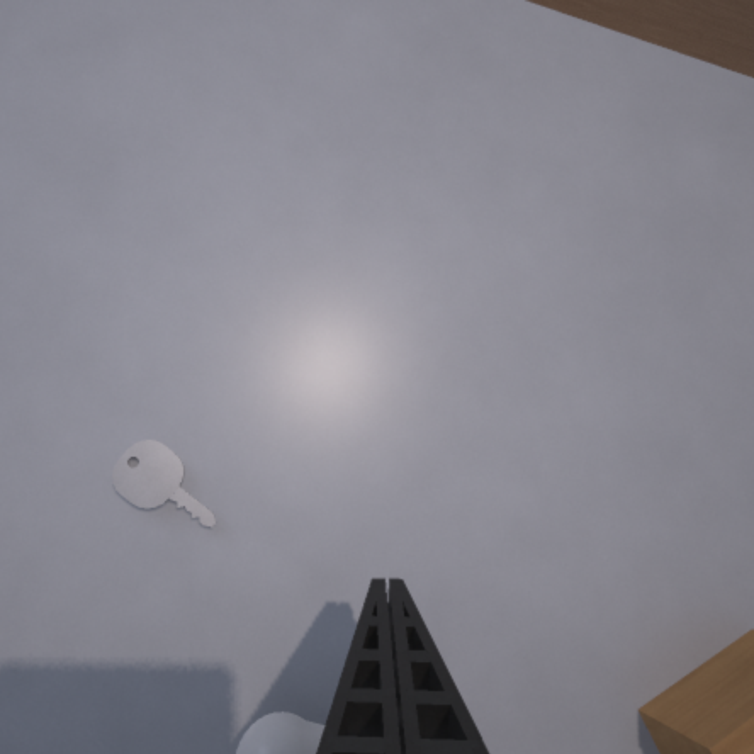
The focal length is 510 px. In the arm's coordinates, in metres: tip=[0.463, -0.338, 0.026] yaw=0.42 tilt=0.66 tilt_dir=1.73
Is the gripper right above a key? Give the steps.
Key: pixel (157, 479)
Spot straight below the gripper: (357, 577)
Offset right in the picture ≈ -0.075 m
Offset up in the picture ≈ 0.035 m
Picture right, in the arm's axes = (cos(yaw), sin(yaw)) = (cos(0.42), sin(0.42)) = (0.913, 0.408)
Picture up, in the arm's axes = (-sin(yaw), cos(yaw)) = (-0.408, 0.913)
Move = offset right × picture right + offset up × picture up = -0.075 × (0.913, 0.408) + 0.035 × (-0.408, 0.913) = (-0.083, 0.001) m
New position = tip + move = (0.463, -0.338) + (-0.083, 0.001) = (0.380, -0.337) m
Length of the move = √((-0.083)² + 0.001²) = 0.083 m
Lined up (within 0.02 m)? 0.083 ≥ 0.02, so no
